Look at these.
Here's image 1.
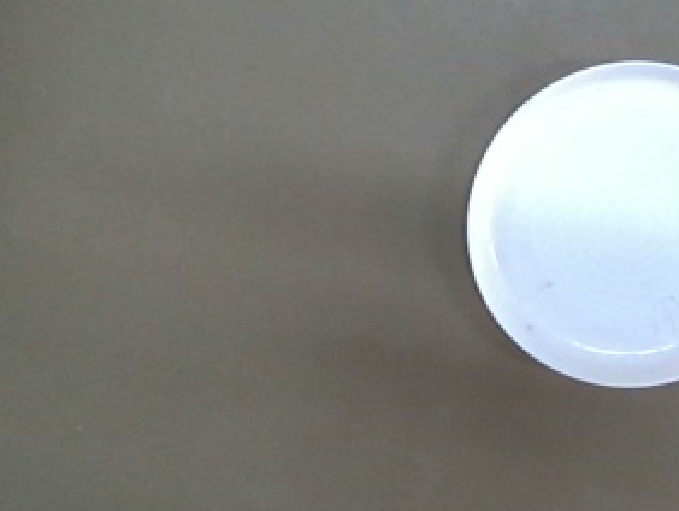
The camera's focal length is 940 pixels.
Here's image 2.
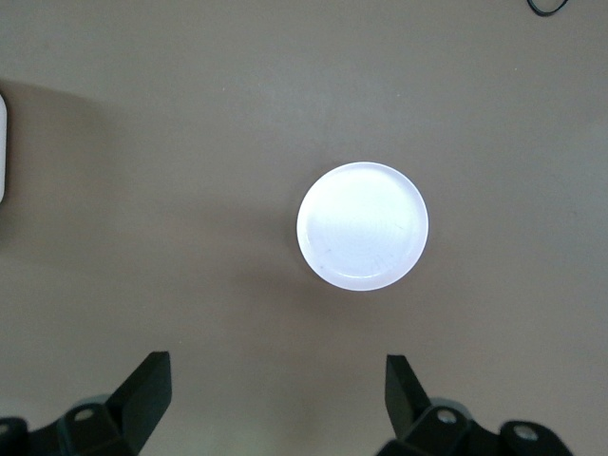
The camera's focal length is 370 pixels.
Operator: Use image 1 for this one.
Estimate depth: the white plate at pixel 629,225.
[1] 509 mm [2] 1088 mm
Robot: 1
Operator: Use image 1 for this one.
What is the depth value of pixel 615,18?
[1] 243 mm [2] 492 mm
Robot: 2
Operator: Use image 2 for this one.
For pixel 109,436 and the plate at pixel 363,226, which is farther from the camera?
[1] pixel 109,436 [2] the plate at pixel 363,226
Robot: 2
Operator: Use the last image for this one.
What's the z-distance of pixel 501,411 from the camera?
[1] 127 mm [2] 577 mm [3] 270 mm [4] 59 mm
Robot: 2
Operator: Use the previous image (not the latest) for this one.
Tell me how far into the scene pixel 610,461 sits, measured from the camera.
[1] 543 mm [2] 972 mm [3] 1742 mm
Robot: 1
